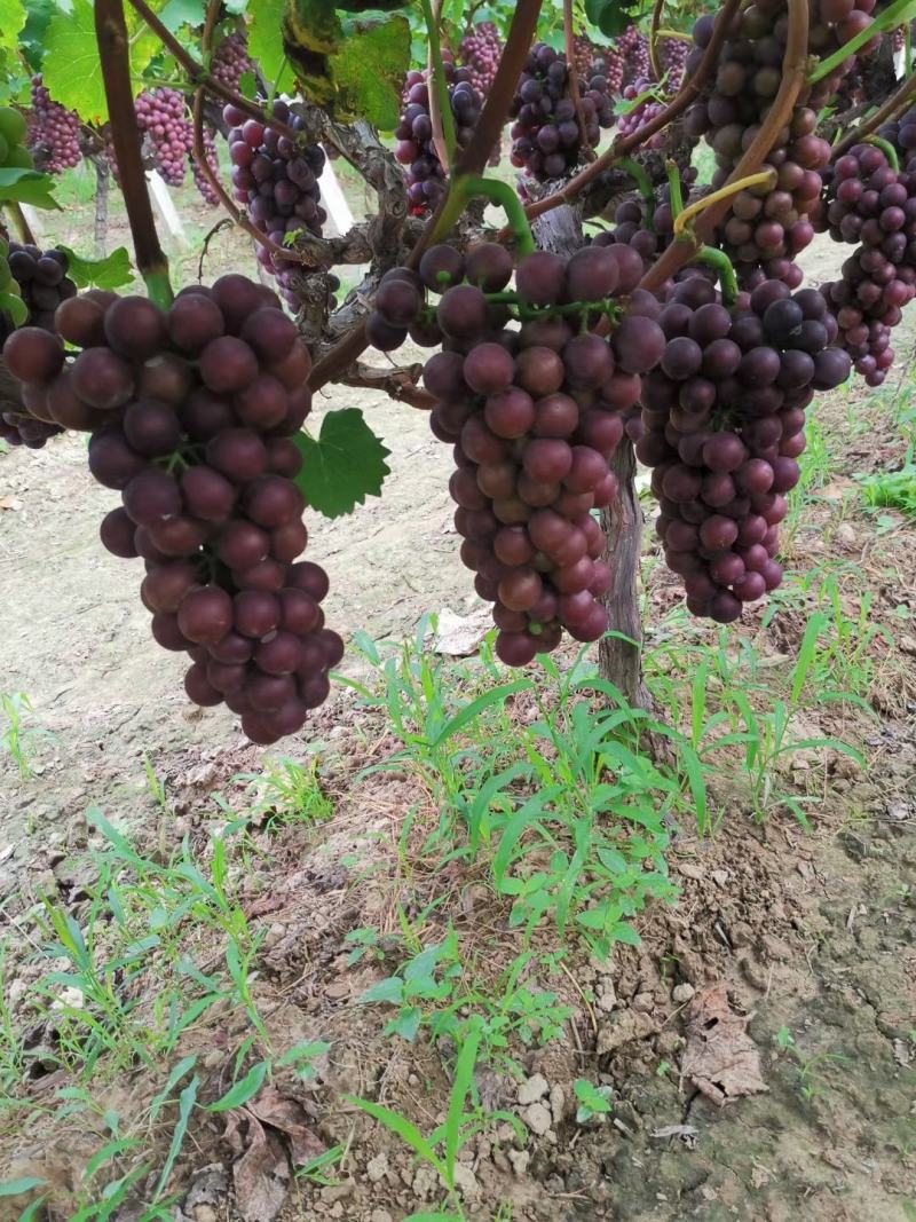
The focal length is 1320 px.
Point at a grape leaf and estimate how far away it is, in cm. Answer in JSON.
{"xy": [341, 463], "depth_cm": 84.9}
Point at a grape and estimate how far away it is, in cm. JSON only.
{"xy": [535, 434], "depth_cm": 62.9}
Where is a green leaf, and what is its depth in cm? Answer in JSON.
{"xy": [458, 1101], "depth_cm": 91.1}
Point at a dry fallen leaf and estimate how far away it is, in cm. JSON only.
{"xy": [719, 1049], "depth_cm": 102.1}
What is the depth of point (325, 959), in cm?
111.6
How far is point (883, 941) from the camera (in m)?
1.091
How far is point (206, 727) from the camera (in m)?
1.595
